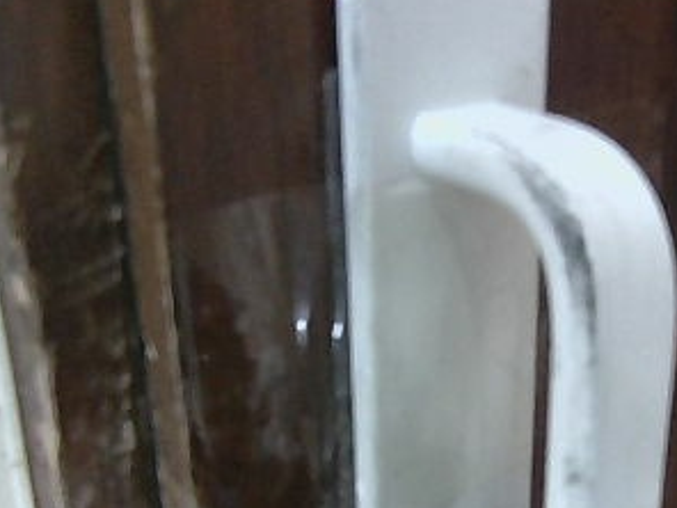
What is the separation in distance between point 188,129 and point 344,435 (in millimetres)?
45

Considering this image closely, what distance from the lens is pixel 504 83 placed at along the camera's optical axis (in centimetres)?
13.2

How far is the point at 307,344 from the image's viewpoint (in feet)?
0.44

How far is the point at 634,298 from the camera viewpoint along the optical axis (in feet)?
0.36

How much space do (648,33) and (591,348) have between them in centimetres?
6.9

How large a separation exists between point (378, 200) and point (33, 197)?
3.7 centimetres

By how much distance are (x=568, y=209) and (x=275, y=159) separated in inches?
1.39

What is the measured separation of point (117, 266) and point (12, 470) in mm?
29

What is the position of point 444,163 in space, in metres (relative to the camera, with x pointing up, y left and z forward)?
(0.010, -0.012, 0.123)

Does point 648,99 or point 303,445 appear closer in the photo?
point 303,445

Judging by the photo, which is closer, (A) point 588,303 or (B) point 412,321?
(A) point 588,303

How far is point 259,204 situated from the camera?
0.13 m

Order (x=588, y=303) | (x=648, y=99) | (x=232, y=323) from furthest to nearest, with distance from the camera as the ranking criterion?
(x=648, y=99)
(x=232, y=323)
(x=588, y=303)

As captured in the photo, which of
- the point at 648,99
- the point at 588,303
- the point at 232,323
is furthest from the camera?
the point at 648,99

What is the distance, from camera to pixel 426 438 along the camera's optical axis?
13.9 centimetres

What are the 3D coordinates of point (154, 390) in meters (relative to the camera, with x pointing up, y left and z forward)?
(-0.016, 0.022, 0.132)

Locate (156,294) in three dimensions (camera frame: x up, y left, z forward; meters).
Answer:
(-0.005, 0.020, 0.126)

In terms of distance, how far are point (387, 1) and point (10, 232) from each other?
4.8 cm

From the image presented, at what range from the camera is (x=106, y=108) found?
4.84 inches

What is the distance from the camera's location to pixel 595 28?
0.498 feet

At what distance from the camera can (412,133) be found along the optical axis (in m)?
0.13

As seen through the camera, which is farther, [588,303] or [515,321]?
[515,321]

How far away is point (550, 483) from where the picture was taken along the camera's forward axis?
11.8 cm
